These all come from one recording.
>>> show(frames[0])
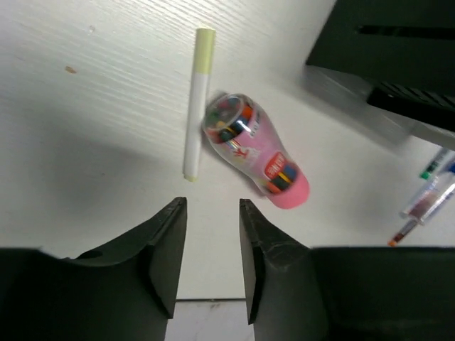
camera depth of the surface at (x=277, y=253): 7.5 cm.
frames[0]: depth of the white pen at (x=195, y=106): 22.4 cm.
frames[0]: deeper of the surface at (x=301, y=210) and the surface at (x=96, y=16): The surface at (x=301, y=210).
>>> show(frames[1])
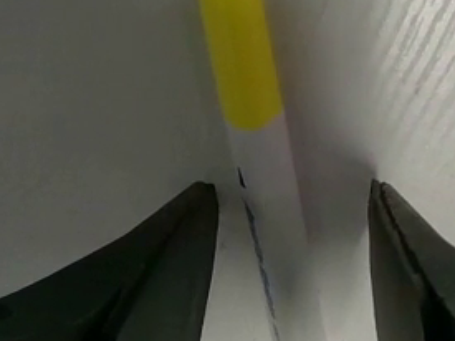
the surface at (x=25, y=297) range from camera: 8.6 cm.
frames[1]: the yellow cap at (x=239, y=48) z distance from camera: 12.6 cm.
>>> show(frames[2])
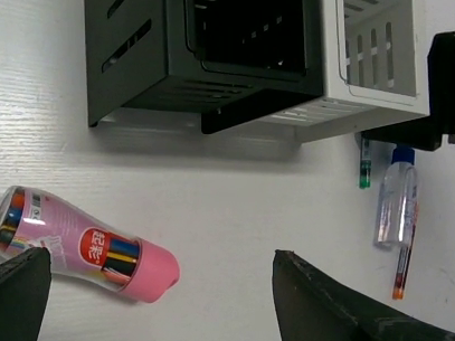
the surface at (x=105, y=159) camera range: 32.6 cm.
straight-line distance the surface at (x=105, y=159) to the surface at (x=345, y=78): 17.5 cm.
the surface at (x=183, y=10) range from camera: 22.6 cm.
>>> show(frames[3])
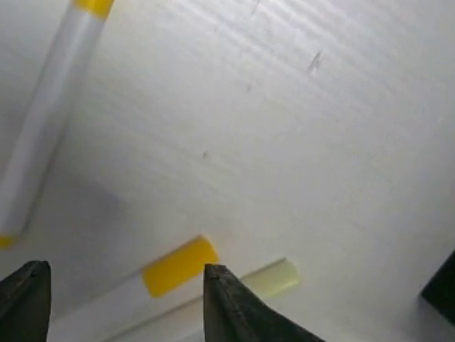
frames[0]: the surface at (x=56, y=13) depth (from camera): 16.3 cm.
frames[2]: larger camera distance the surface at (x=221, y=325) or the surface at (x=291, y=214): The surface at (x=291, y=214).
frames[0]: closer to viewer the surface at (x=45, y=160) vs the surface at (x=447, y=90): The surface at (x=447, y=90).
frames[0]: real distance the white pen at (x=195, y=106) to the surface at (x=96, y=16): 8.9 cm.
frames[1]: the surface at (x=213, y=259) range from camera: 14.9 cm.
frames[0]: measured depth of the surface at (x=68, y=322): 4.5 cm.
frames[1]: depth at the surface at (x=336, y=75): 13.6 cm.
